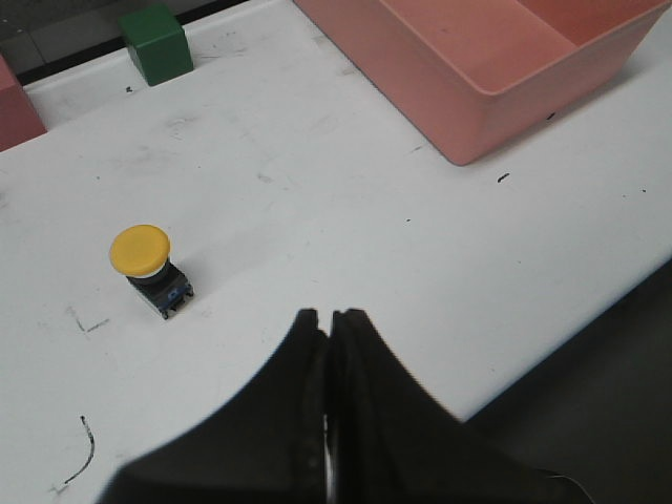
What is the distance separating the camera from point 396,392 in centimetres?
8.3

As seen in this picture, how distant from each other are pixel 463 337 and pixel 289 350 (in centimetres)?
31.5

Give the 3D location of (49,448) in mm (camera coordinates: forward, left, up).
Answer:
(342, 189, -145)

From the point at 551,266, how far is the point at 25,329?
411mm

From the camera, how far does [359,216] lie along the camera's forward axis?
1.457 ft

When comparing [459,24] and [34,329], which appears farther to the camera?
[459,24]

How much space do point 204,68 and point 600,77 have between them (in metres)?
0.393

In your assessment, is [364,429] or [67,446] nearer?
[364,429]

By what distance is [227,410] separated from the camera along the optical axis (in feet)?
0.246

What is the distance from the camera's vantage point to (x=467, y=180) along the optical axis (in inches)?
18.42

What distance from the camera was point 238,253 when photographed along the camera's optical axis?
1.387 ft

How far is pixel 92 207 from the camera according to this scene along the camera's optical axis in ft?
1.446

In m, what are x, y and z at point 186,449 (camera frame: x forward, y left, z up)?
(0.062, 0.018, -0.027)

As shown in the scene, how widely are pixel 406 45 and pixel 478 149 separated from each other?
10.9 cm

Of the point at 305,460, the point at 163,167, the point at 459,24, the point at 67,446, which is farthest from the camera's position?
the point at 459,24

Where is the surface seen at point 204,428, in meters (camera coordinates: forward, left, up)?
(0.069, 0.018, -0.027)

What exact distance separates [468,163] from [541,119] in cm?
9.0

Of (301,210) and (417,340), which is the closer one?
(417,340)

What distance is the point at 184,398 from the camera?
14.23 inches

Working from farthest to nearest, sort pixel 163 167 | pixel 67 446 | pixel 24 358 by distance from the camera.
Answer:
pixel 163 167 > pixel 24 358 > pixel 67 446

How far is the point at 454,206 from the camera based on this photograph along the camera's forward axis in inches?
17.83

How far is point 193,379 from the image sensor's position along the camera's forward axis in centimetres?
36.8

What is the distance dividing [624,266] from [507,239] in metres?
0.095
